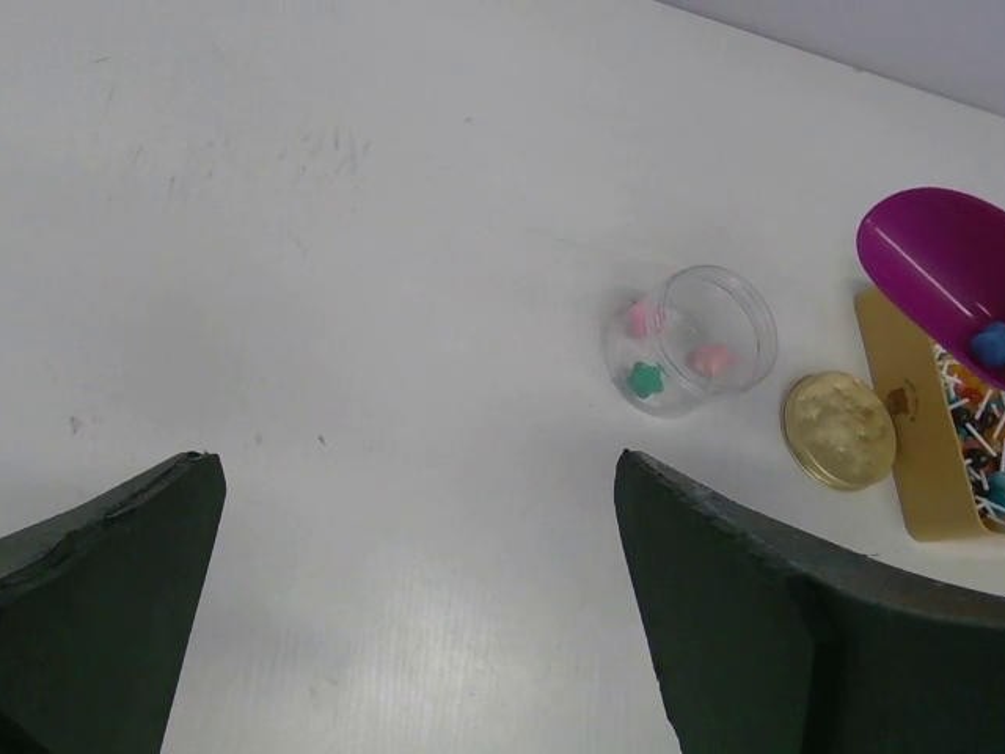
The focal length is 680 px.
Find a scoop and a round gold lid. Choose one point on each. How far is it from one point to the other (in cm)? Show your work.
Scoop: pixel (964, 283), depth ≈ 32.5 cm
Round gold lid: pixel (839, 429), depth ≈ 46.3 cm
Difference across the image ≈ 8.3 cm
Depth difference = 46.3 - 32.5 = 13.8 cm
Total distance = √(difference across the image² + depth difference²) = √(8.3² + 13.8²) = 16.1 cm
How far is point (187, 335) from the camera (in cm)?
39.8
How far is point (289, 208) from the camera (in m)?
0.437
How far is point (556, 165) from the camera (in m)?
0.494
